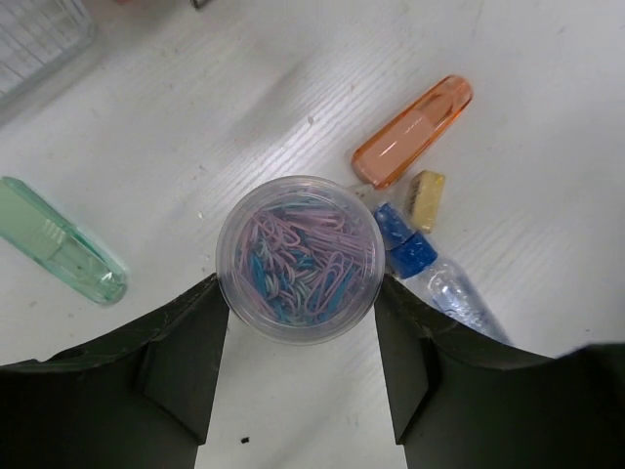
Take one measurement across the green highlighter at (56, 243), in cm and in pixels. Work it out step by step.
Actual size ~ 2.6 cm
Endpoints: (39, 264), (72, 224)
Size in the image = sqrt((72 - 39)**2 + (264 - 224)**2) = 52 px
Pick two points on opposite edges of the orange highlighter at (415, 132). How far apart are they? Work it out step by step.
Actual size ~ 2.4 cm
Endpoints: (400, 114), (428, 146)
Size in the image = sqrt((428 - 400)**2 + (146 - 114)**2) = 43 px
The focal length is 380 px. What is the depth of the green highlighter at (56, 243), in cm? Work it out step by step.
Distance from the camera = focal length * actual size / size in the image = 380 * 2.6 / 52 = 19.0 cm
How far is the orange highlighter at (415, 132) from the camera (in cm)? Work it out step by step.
Distance from the camera = focal length * actual size / size in the image = 380 * 2.4 / 43 = 21.2 cm
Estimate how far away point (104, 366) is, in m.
0.065
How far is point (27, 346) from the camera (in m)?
0.201
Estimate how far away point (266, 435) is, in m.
0.208
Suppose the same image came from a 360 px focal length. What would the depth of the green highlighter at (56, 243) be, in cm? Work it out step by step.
Distance from the camera = focal length * actual size / size in the image = 360 * 2.6 / 52 = 18.0 cm
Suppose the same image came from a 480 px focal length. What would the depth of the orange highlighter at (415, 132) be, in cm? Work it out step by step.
Distance from the camera = focal length * actual size / size in the image = 480 * 2.4 / 43 = 26.8 cm
